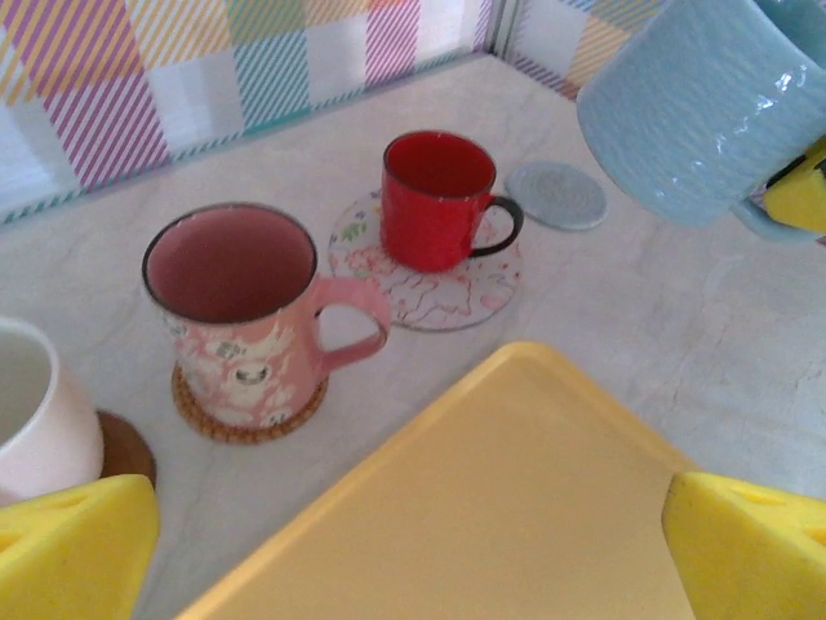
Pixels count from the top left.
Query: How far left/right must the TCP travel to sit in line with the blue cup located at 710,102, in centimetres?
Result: 13 centimetres right
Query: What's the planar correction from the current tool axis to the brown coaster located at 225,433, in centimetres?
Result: 12 centimetres left, 14 centimetres down
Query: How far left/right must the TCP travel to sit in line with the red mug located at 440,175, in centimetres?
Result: 3 centimetres right
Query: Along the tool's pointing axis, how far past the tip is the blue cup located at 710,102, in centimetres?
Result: roughly 16 centimetres
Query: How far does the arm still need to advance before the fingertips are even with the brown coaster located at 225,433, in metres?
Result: roughly 0.19 metres
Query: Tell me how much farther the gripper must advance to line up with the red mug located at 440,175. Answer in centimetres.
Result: roughly 38 centimetres
